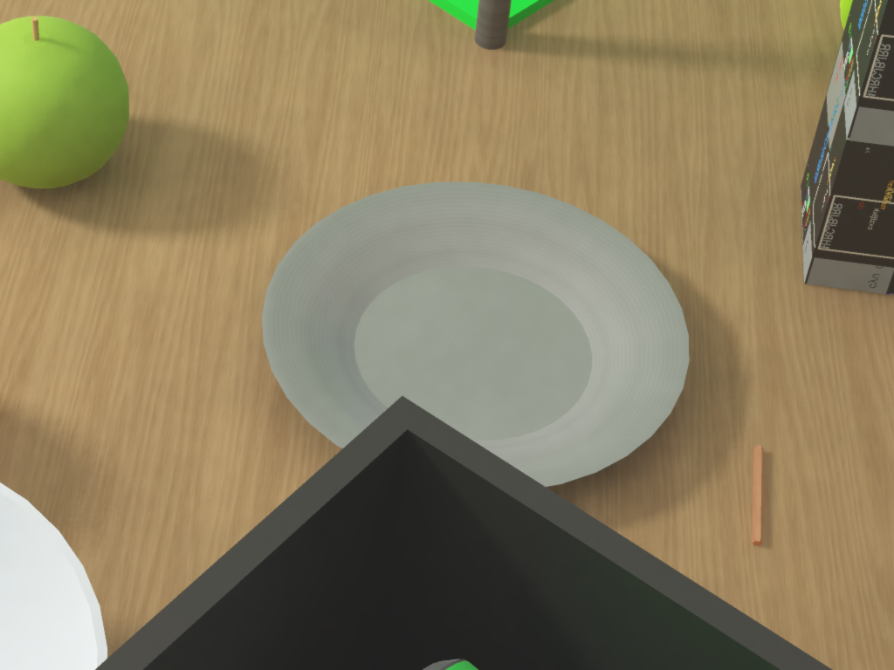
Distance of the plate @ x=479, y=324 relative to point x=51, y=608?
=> About 23.4 cm.
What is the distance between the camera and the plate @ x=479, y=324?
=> About 81.7 cm.
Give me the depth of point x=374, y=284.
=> About 82.5 cm.
